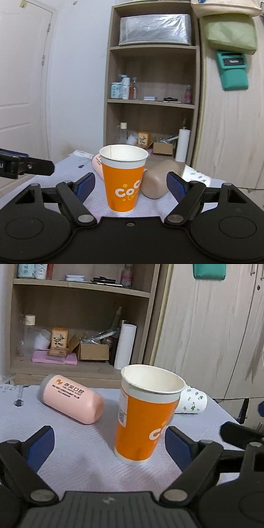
Depth to the orange paper cup at (145, 415), please. Roughly is fine. Answer: I'd say 11 inches.
Hey, which is nearer the camera, the white leaf-print cup at (193, 402) or the pink cylinder at (73, 399)? Answer: The pink cylinder, it seems.
Which has the larger depth value, the point at (119, 281) or the point at (168, 290)? Answer: The point at (119, 281) is deeper.
Depth estimate for the point at (206, 377), please. Roughly is fine. Answer: The depth is 34 inches.
what depth is the point at (155, 521) at
Roughly is fine. Answer: Roughly 2 inches.
